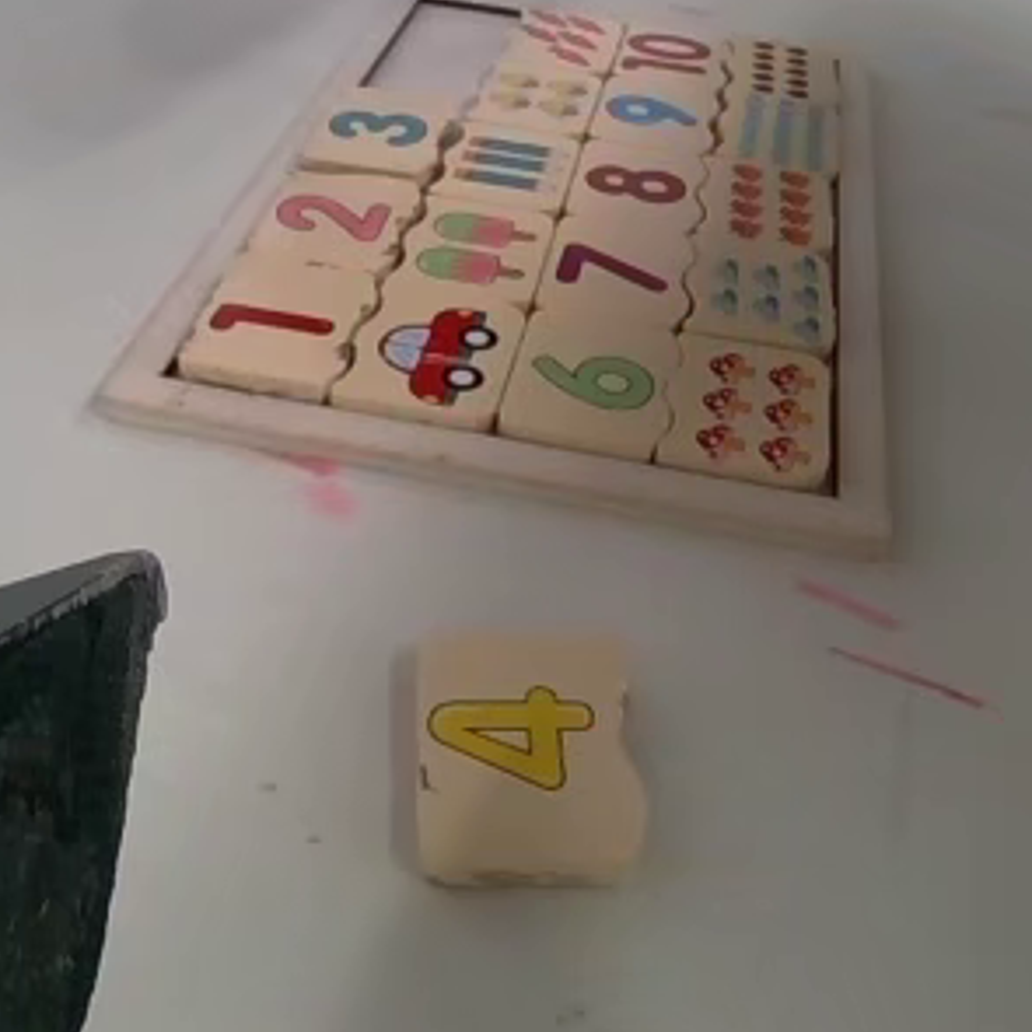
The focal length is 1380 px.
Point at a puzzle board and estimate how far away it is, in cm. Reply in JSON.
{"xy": [564, 267], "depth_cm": 26.2}
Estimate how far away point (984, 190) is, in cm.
31.7
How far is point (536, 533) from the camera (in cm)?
21.2
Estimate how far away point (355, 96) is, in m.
0.31
